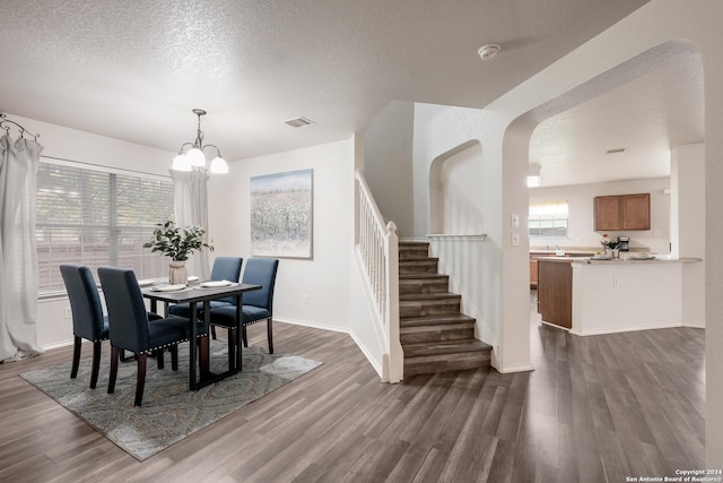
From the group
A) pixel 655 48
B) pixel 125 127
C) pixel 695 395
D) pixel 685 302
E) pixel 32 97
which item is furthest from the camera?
pixel 685 302

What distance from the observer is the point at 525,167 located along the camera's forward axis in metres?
2.92

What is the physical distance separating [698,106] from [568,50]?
2109 mm

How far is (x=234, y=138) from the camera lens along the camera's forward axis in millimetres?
4066

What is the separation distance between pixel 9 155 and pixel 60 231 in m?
0.87

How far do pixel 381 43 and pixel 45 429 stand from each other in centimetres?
321

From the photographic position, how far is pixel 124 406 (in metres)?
2.28

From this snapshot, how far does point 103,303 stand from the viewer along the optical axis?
390 centimetres

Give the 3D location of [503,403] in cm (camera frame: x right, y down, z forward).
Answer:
(103, 117, 233)

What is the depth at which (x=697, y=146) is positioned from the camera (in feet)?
14.3

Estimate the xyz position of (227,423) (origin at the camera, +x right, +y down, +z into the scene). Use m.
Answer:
(-0.87, 1.19, 2.09)

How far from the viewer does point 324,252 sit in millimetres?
4371

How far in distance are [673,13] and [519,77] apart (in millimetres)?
1004

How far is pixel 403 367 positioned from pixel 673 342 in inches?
132

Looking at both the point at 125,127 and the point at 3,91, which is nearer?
the point at 3,91

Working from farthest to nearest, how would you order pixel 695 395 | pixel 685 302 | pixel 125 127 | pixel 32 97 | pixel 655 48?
1. pixel 685 302
2. pixel 125 127
3. pixel 32 97
4. pixel 695 395
5. pixel 655 48

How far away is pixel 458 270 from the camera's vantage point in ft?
12.0

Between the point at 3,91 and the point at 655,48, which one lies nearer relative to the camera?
the point at 655,48

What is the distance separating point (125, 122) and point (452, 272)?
400 cm

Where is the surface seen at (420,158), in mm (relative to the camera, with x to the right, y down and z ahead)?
(897, -1247, 4855)

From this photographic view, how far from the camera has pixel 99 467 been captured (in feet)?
5.52

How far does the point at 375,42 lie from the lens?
201 cm

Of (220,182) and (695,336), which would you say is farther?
(220,182)
